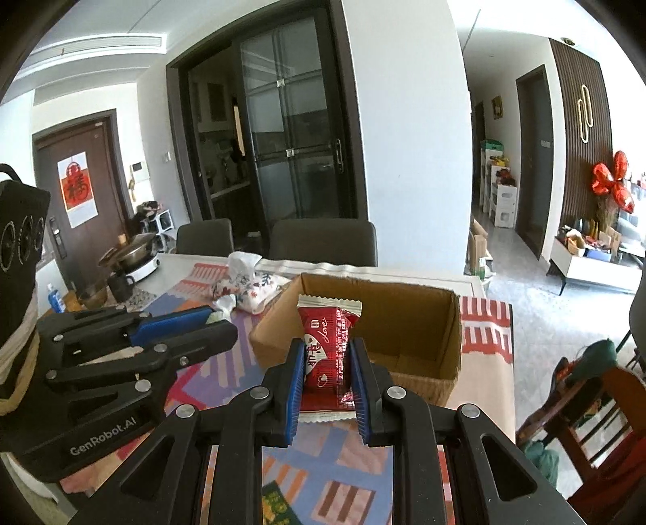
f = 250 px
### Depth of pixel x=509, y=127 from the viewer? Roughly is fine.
Roughly 2.3 m.

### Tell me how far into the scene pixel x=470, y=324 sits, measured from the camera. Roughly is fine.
Somewhere near 0.4 m.

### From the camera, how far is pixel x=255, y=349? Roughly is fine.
Around 0.3 m.

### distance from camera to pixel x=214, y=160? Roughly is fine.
Its depth is about 2.6 m.

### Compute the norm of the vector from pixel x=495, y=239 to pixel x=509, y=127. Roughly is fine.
Around 1.8 m, point to point.

